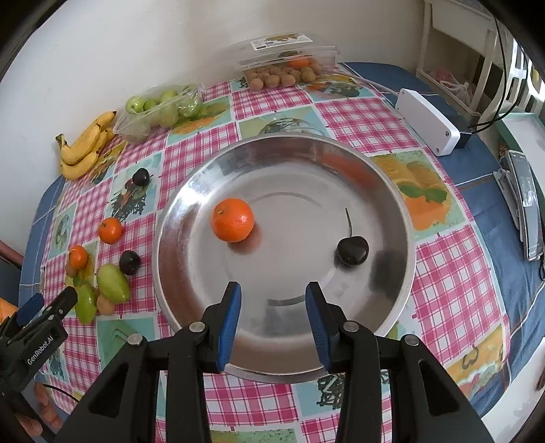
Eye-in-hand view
If the dark cherry located at (352, 249) were pushed straight away from the orange mandarin located at (233, 219), which way would it move from the camera's view, left or right?

Right.

If the orange mandarin located at (233, 219) got shoved away from the dark cherry located at (352, 249), would it move to the right from the camera's view?

No.

